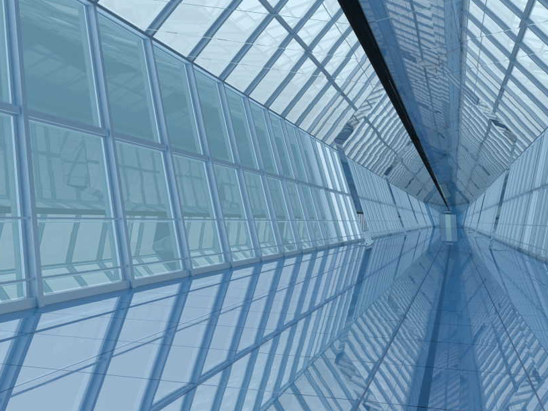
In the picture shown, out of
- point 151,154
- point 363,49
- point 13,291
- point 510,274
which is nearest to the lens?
point 363,49

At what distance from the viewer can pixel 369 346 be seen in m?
5.27

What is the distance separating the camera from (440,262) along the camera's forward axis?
15450 millimetres

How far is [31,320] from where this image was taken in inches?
244

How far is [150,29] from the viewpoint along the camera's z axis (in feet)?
34.6

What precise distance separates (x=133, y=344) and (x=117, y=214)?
13.7 feet

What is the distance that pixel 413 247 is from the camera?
24.0 m

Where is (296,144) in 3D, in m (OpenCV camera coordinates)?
(1.45, -3.97, 38.17)

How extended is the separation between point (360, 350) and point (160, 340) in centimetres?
167

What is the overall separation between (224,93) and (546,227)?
425 inches

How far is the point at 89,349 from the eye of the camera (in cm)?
498

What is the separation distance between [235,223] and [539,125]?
1656 centimetres

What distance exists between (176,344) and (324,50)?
5677 mm

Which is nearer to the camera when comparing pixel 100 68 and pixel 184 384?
pixel 184 384

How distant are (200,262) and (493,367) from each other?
2900 centimetres

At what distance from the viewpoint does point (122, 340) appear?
5.35 meters

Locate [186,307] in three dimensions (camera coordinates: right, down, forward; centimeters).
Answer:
(-99, 109, 718)

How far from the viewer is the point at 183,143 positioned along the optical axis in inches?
1407

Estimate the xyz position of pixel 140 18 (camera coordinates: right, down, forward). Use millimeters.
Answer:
(-2424, -3258, 9818)

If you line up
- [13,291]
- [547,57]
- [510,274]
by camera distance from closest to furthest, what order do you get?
[547,57], [510,274], [13,291]

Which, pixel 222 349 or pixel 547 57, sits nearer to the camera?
pixel 222 349

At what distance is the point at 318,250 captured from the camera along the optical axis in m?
20.1

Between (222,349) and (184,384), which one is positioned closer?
(184,384)
